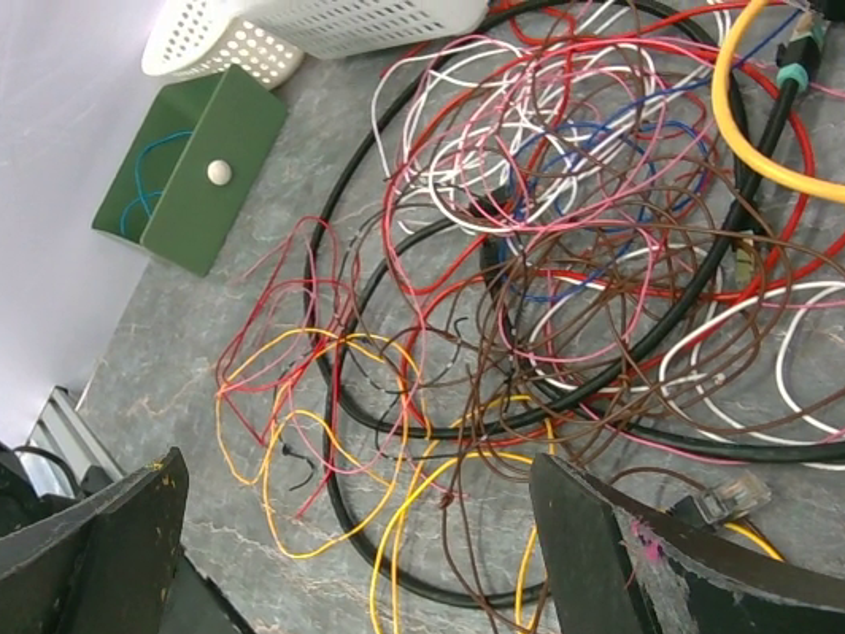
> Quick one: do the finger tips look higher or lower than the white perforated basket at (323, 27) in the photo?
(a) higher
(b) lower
b
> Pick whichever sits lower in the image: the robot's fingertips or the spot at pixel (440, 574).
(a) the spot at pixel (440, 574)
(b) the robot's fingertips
a
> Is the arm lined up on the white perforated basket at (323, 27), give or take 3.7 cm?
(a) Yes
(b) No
b
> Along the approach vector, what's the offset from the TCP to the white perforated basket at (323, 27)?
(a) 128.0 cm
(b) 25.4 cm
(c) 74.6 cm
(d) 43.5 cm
d
